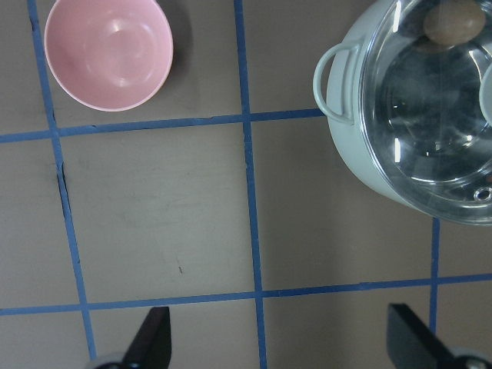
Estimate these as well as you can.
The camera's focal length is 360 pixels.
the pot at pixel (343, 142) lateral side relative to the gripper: right
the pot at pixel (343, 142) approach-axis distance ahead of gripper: 221 millimetres
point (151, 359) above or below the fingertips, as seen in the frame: below
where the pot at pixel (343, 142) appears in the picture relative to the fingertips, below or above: above
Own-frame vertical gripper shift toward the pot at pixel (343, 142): up
